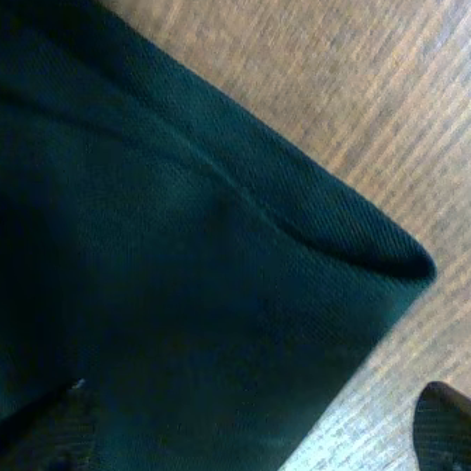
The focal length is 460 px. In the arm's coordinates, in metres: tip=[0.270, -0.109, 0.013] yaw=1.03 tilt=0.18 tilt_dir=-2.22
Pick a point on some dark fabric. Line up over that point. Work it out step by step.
Dark fabric: at (75, 228)
Spot straight below the gripper: (269, 341)
Gap right in the picture ≈ -0.048 m
Gap up in the picture ≈ 0.027 m
Picture right, in the arm's axes = (cos(yaw), sin(yaw)) = (cos(1.03), sin(1.03)) = (0.515, 0.857)
Picture up, in the arm's axes = (-sin(yaw), cos(yaw)) = (-0.857, 0.515)
Move = gap right · picture right + gap up · picture up = -0.048 · (0.515, 0.857) + 0.027 · (-0.857, 0.515) = (-0.048, -0.027) m
Target = tip + move = (0.270, -0.109) + (-0.048, -0.027) = (0.222, -0.136) m
Length of the move = √((-0.048)² + (-0.027)²) = 0.055 m
Lined up before moving (within 0.02 m)? 0.055 ≥ 0.02, so no
